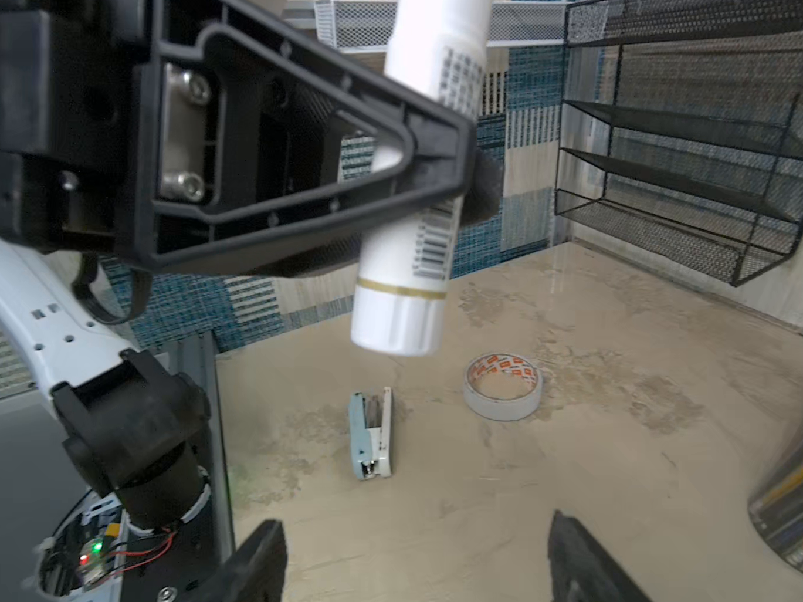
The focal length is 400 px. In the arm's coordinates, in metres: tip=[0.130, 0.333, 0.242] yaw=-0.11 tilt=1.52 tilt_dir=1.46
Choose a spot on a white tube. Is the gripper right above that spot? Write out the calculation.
White tube: at (397, 301)
Where the gripper would land: below the image
Error right in the image ≈ -0.001 m
Error up in the image ≈ 0.029 m
Image right, in the arm's axes = (cos(yaw), sin(yaw)) = (cos(-0.11), sin(-0.11)) = (0.994, -0.110)
Image up, in the arm's axes = (-sin(yaw), cos(yaw)) = (0.110, 0.994)
Move = error right × image right + error up × image up = -0.001 × (0.994, -0.110) + 0.029 × (0.110, 0.994) = (0.002, 0.029) m
Goal = tip + move = (0.130, 0.333) + (0.002, 0.029) = (0.132, 0.362) m
Length of the move = √(0.002² + 0.029²) = 0.029 m
Lined up (within 0.02 m)? 0.029 ≥ 0.02, so no
